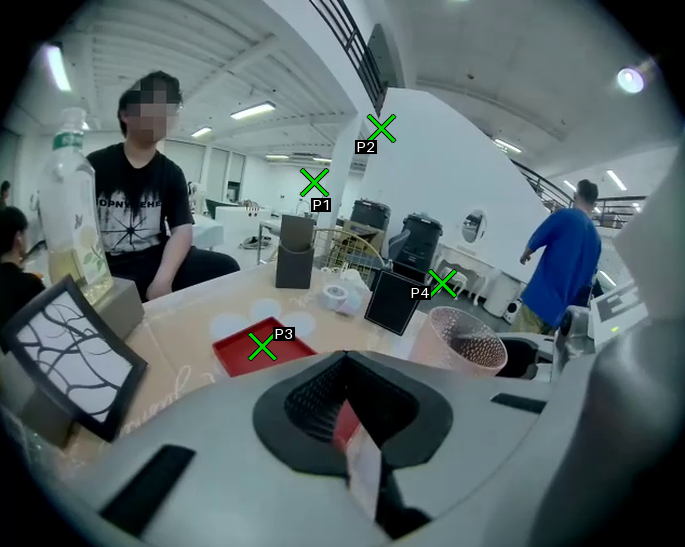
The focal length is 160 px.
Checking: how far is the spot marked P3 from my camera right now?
about 21 cm

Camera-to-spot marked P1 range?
about 443 cm

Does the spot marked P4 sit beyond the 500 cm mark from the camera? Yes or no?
no

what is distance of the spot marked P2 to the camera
about 242 cm

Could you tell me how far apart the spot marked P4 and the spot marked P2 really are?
about 303 cm

